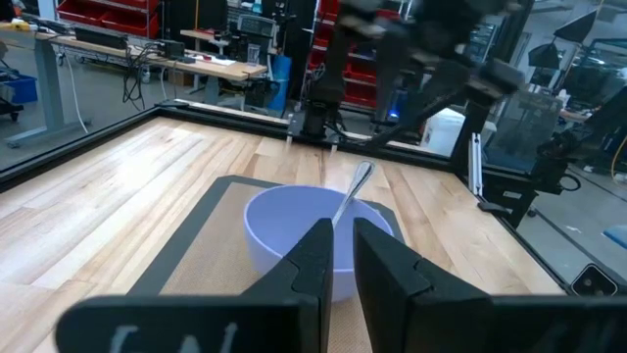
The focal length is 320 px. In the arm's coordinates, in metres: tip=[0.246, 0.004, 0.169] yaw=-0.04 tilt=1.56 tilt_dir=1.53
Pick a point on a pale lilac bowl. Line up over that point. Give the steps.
Pale lilac bowl: pixel (294, 230)
Spot straight below the gripper: below the picture
Offset right in the picture ~ -0.010 m
Offset up in the picture ~ 0.233 m
Picture right, in the arm's axes = (cos(yaw), sin(yaw)) = (cos(-0.04), sin(-0.04)) = (0.999, -0.040)
Picture up, in the arm's axes = (-sin(yaw), cos(yaw)) = (0.040, 0.999)
Move = offset right * picture right + offset up * picture up = -0.010 * (0.999, -0.040) + 0.233 * (0.040, 0.999) = (-0.001, 0.233) m
Target = tip + move = (0.246, 0.004) + (-0.001, 0.233) = (0.245, 0.237) m
Distance to move = sqrt((-0.001)**2 + 0.233**2) = 0.233 m
Lined up already (within 0.02 m)? 0.233 >= 0.02, so no
